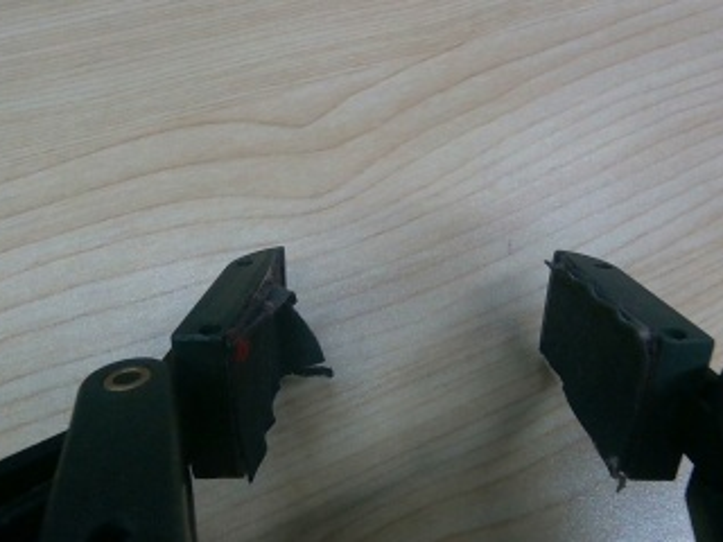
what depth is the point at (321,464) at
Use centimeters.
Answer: Estimated at 9.9 centimeters.
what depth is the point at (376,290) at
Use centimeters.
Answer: Estimated at 11.6 centimeters.
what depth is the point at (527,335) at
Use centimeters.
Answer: Estimated at 11.0 centimeters.
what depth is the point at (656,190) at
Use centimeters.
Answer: Estimated at 12.6 centimeters.
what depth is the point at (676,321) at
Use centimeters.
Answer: Estimated at 6.6 centimeters.
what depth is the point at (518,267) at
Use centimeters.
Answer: Estimated at 11.7 centimeters.
